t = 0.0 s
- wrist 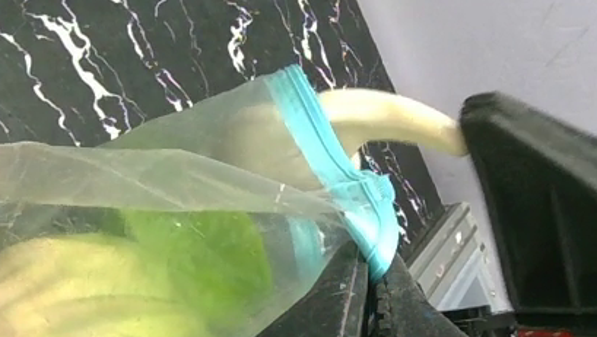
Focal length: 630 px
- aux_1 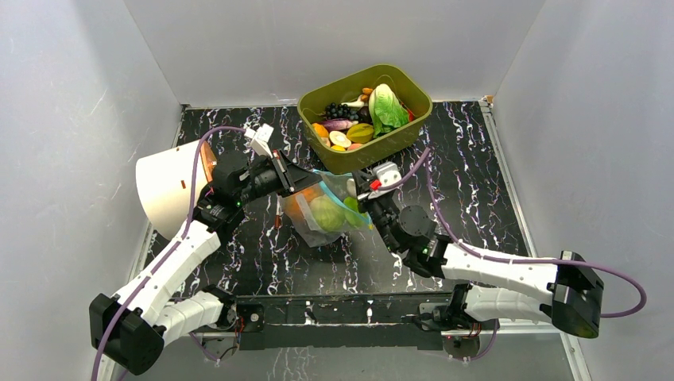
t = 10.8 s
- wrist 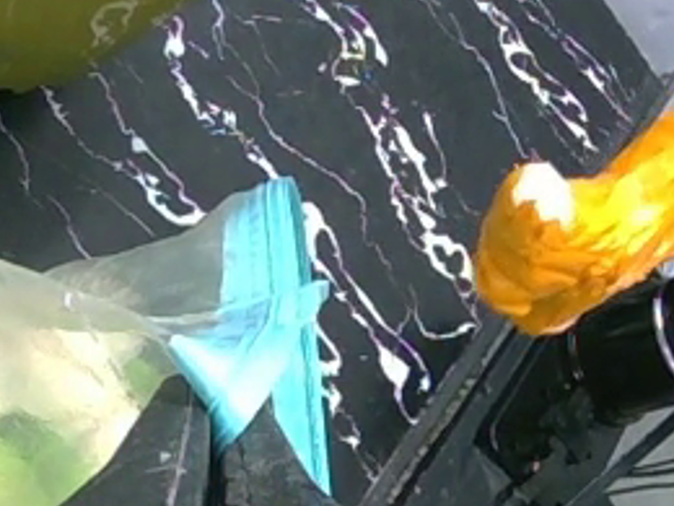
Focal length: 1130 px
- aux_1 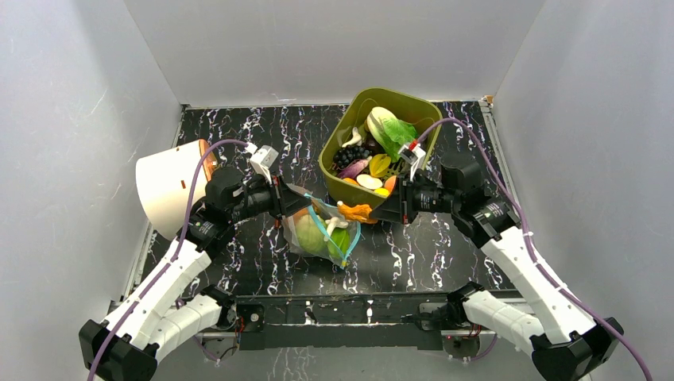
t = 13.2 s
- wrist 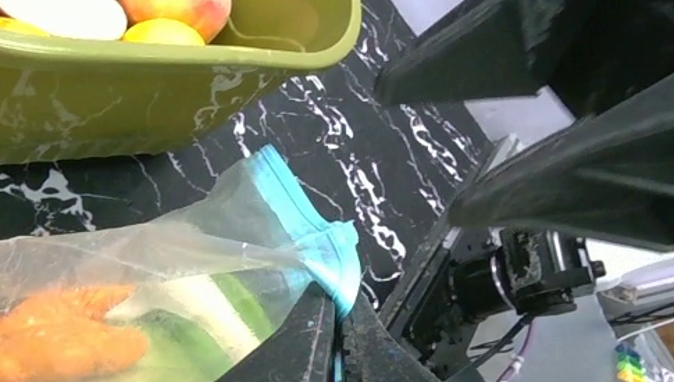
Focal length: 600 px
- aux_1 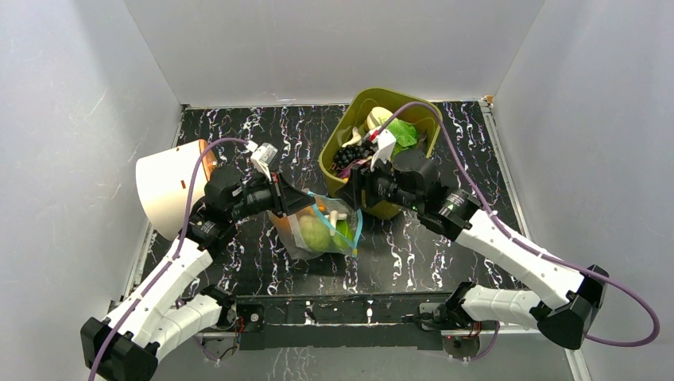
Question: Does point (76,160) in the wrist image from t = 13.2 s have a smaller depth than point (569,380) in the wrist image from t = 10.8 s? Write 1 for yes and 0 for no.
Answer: 1

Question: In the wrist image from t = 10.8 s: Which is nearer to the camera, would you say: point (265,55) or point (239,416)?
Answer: point (239,416)

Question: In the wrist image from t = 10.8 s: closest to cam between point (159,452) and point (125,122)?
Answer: point (159,452)

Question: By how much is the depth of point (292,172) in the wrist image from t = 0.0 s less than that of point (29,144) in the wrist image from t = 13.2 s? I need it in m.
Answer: 0.153 m

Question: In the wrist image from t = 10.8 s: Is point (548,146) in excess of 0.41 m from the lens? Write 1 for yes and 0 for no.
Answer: 1

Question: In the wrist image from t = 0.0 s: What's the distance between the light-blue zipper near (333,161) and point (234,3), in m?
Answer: about 0.450 m

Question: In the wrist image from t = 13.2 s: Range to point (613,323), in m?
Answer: about 0.822 m

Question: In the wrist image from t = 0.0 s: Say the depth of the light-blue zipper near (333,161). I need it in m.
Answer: about 0.158 m

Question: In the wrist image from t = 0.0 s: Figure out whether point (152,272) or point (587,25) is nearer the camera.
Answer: point (152,272)

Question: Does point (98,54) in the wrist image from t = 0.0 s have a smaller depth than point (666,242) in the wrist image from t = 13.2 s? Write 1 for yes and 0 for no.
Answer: 0

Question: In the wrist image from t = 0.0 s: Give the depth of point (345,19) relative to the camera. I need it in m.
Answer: about 0.721 m

